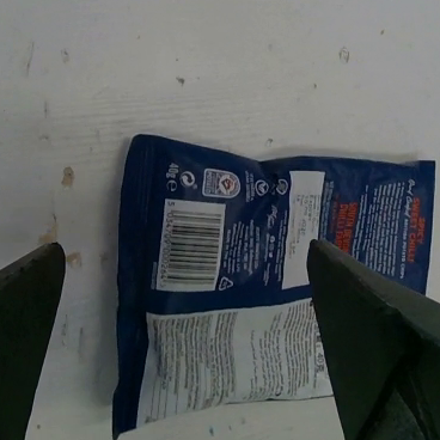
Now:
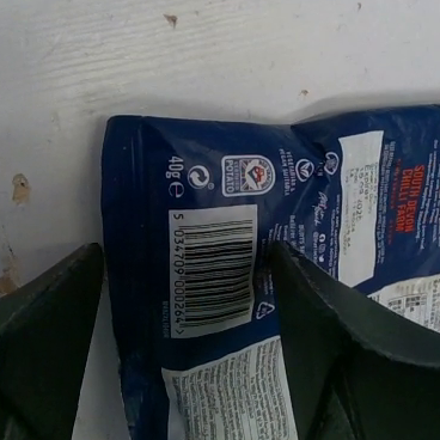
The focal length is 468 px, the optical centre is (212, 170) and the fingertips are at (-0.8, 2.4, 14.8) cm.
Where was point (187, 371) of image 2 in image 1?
[164, 316]
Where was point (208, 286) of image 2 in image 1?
[186, 255]
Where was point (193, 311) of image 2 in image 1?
[173, 271]
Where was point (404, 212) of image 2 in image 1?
[341, 237]
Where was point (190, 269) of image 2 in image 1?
[175, 241]
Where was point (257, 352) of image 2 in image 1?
[217, 318]
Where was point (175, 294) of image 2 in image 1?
[162, 258]
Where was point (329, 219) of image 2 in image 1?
[278, 226]
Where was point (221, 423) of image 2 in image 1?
[184, 365]
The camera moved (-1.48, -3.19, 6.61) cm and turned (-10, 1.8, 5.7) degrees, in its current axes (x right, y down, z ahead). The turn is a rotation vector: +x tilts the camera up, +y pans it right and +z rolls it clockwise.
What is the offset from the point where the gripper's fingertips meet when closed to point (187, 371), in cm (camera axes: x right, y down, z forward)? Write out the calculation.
Same point in image 1: (164, 316)
Lens distortion: small
Without the rotation = (164, 316) rotated by (10, -1.8, -5.7) degrees = (161, 235)
Parallax in y = 235 - 371 = -136 px
Pixels from centre = 235 - 170 = 65 px
Depth = (focal length * move down - pixels from centre * move ahead) / parallax = (468 * (-3.19) - 65 * 6.61) / (-136) = (-1492.92 - 429.65) / (-136) = -1922.57 / (-136) = 14.1 cm
Right of the camera = (x - centre x) * depth / focal length = (187 - 212) * 14.1 / 468 = -0.8 cm
Down from the camera = (y - centre y) * depth / focal length = (371 - 170) * 14.1 / 468 = 6.1 cm
From the fingertips = (right, down, depth) - fingertips = (-0.8, 6.1, 14.1) - (-0.8, 2.4, 14.8) = (0.0, 3.7, -0.7) cm
Between the fingers? no
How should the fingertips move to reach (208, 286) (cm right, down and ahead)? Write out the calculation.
Same point in image 1: (186, 255)
Lens distortion: small
Without the rotation = (186, 255) rotated by (10, -1.8, -5.7) degrees = (176, 175)
Parallax in y = 175 - 286 = -111 px
Pixels from centre = 175 - 170 = 5 px
Depth = (focal length * move down - pixels from centre * move ahead) / parallax = (468 * (-3.19) - 5 * 6.61) / (-111) = (-1492.92 - 33.05) / (-111) = -1525.97 / (-111) = 13.7 cm
Right of the camera = (x - centre x) * depth / focal length = (208 - 212) * 13.7 / 468 = -0.1 cm
Down from the camera = (y - centre y) * depth / focal length = (286 - 170) * 13.7 / 468 = 3.4 cm
From the fingertips = (right, down, depth) - fingertips = (-0.1, 3.4, 13.7) - (-0.8, 2.4, 14.8) = (0.7, 1.0, -1.1) cm
Between the fingers? yes
